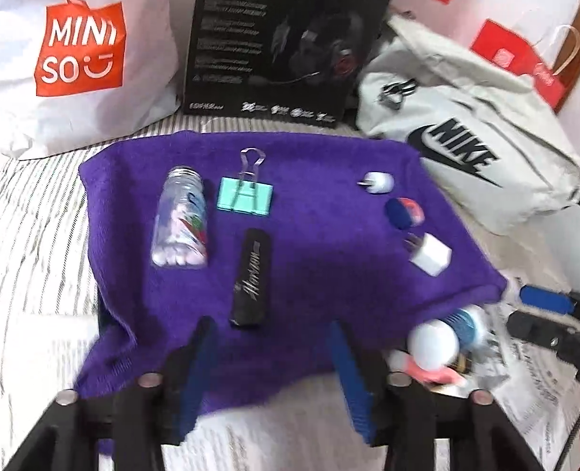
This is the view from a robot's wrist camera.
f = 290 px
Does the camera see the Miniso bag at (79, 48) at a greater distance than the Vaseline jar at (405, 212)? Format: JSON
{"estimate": false}
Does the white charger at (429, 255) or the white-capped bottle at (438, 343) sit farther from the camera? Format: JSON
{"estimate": "white charger"}
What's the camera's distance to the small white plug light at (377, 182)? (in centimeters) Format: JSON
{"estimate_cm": 29.7}
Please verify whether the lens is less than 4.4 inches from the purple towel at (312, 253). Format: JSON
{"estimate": false}
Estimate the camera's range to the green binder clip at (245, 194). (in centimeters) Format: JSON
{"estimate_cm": 24.0}
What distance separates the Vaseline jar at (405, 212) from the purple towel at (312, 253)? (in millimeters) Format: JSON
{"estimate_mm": 113}
